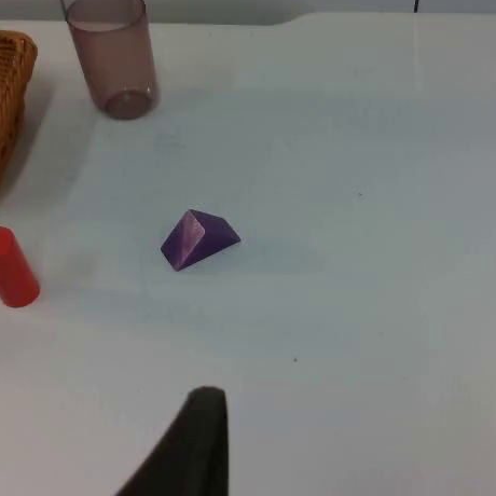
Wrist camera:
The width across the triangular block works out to thirty-seven millimetres.
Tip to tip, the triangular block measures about fifty-six millimetres.
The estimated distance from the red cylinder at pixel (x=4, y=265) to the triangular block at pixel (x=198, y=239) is one hundred thirty-three millimetres.
